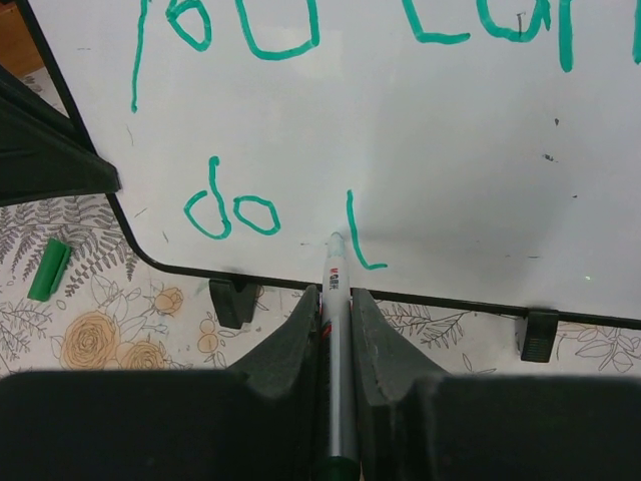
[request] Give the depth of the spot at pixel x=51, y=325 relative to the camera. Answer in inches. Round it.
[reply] Roughly 11 inches
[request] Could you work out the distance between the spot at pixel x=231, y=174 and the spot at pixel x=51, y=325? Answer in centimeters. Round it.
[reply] Roughly 18 centimeters
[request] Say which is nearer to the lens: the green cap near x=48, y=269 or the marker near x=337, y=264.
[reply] The marker
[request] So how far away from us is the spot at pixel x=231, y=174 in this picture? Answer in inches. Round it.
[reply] Roughly 8 inches
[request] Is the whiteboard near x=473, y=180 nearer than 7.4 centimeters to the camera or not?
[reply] No
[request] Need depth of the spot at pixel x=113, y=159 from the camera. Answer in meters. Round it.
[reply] Roughly 0.22 meters
